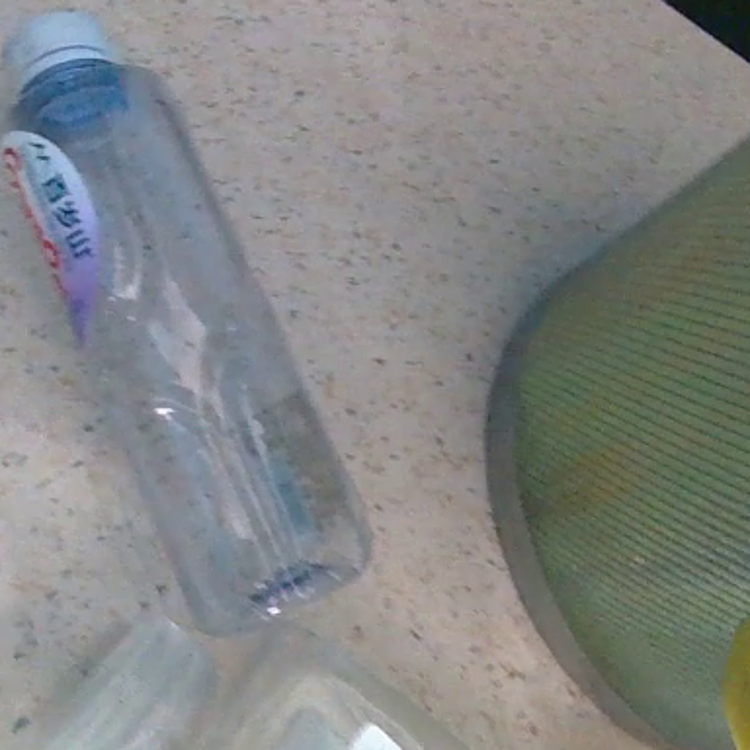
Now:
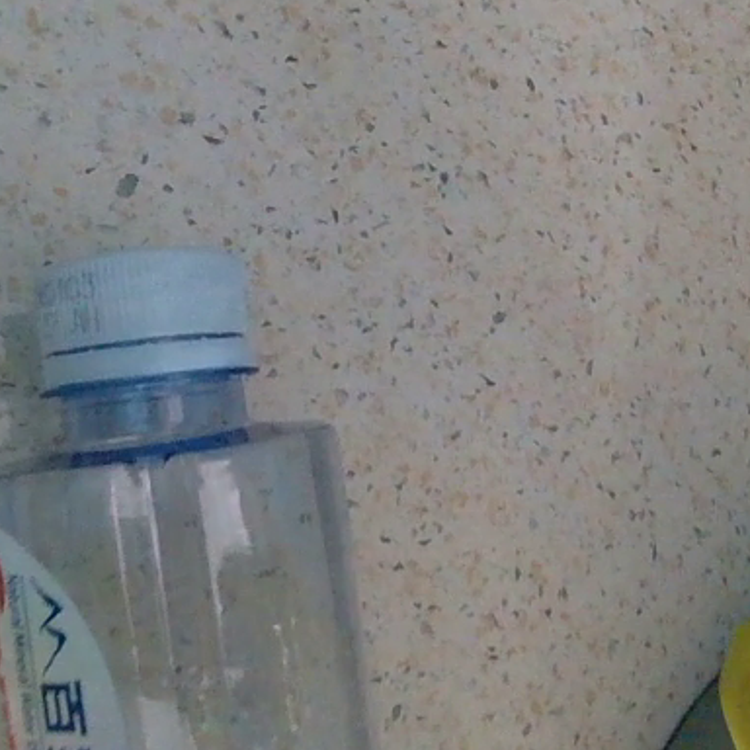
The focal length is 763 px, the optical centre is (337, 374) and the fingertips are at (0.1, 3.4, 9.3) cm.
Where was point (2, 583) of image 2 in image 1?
[17, 154]
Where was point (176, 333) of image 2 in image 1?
[71, 45]
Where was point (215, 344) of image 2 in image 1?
[92, 49]
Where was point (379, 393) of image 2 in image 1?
[229, 138]
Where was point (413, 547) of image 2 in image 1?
[276, 221]
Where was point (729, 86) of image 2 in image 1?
out of view
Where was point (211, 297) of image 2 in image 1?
[85, 30]
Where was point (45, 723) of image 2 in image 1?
[49, 200]
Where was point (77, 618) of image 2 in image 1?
[53, 147]
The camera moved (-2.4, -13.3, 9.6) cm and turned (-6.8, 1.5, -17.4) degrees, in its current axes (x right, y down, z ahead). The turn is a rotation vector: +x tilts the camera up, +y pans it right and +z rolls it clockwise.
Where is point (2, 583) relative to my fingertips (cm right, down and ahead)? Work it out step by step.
Match in image 1: (17, 154)
Lens distortion: small
With the camera's turn undone = (17, 154) rotated by (6.8, -1.5, 17.4) degrees = (77, -46)
Shift in y = -46 - 583 = -629 px
Pixels from centre = -46 - 374 = -420 px
Depth = (focal length * move down - pixels from centre * move ahead) / shift = (763 * (-13.3) - (-420) * 9.6) / (-629) = (-10147.9 - (-4032)) / (-629) = -6115.9 / (-629) = 9.7 cm
Right of the camera = (x - centre x) * depth / focal length = (2 - 337) * 9.7 / 763 = -4.3 cm
Down from the camera = (y - centre y) * depth / focal length = (583 - 374) * 9.7 / 763 = 2.7 cm
Offset = (right, down, depth) - fingertips = (-4.3, 2.7, 9.7) - (0.1, 3.4, 9.3) = (-4.4, -0.7, 0.4) cm
Would the fingertips close on that exact spot? maybe
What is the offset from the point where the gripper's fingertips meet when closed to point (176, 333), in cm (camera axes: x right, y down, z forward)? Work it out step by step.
Match in image 1: (71, 45)
Lens distortion: small
With the camera's turn undone = (71, 45) rotated by (6.8, -1.5, 17.4) degrees = (164, -145)
Shift in y = -145 - 333 = -478 px
Pixels from centre = -145 - 374 = -519 px
Depth = (focal length * move down - pixels from centre * move ahead) / shift = (763 * (-13.3) - (-519) * 9.6) / (-478) = (-10147.9 - (-4982.4)) / (-478) = -5165.5 / (-478) = 10.8 cm
Right of the camera = (x - centre x) * depth / focal length = (176 - 337) * 10.8 / 763 = -2.3 cm
Down from the camera = (y - centre y) * depth / focal length = (333 - 374) * 10.8 / 763 = -0.6 cm
Offset = (right, down, depth) - fingertips = (-2.3, -0.6, 10.8) - (0.1, 3.4, 9.3) = (-2.4, -4.0, 1.5) cm
Would the fingertips close on that exact spot? no
